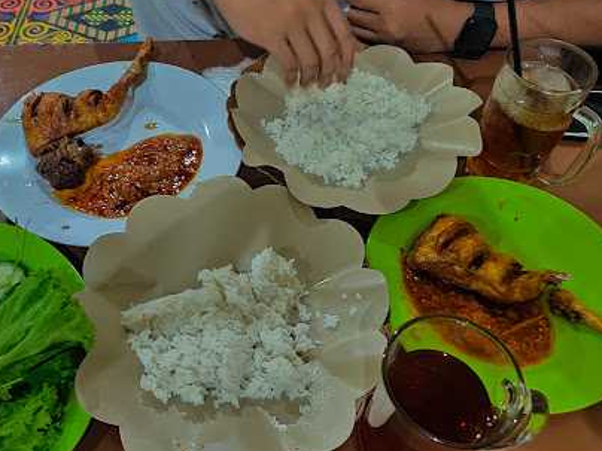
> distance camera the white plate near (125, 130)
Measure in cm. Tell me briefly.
Roughly 81.6 cm.
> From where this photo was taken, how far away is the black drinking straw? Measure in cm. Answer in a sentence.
The depth is 74.0 cm.
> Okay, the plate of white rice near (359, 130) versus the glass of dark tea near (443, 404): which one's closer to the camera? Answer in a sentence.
The glass of dark tea is closer to the camera.
